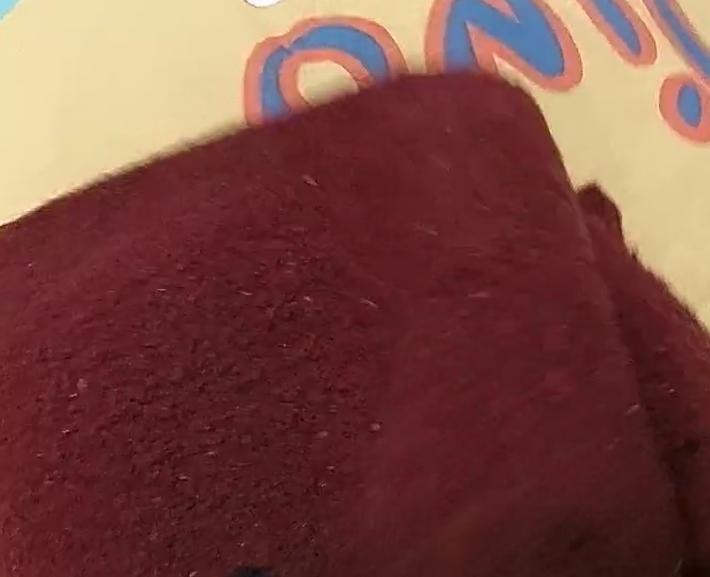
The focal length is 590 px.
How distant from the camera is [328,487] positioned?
4.88 inches

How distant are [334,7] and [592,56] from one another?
0.128m

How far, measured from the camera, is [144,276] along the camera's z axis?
0.607 feet

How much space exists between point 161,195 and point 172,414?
10.1cm

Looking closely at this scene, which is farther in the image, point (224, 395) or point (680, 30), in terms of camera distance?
point (680, 30)

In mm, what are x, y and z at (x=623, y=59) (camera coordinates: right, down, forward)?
(122, -118, 251)

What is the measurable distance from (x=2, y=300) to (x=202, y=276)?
0.094m

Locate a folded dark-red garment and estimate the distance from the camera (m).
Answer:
[325,382], 0.144 m

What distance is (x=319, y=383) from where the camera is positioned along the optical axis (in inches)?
5.69

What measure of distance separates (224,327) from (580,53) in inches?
8.13

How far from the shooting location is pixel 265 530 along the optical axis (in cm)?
12.1

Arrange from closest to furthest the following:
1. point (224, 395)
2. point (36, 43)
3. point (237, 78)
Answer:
point (224, 395) → point (237, 78) → point (36, 43)

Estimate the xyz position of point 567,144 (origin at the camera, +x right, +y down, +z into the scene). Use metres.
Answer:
(0.083, -0.061, 0.224)

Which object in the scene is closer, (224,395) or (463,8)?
(224,395)

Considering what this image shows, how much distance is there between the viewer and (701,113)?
23.3 cm

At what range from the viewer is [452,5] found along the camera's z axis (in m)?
0.272

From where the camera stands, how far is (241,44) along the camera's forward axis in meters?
0.269

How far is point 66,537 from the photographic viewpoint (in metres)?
0.138
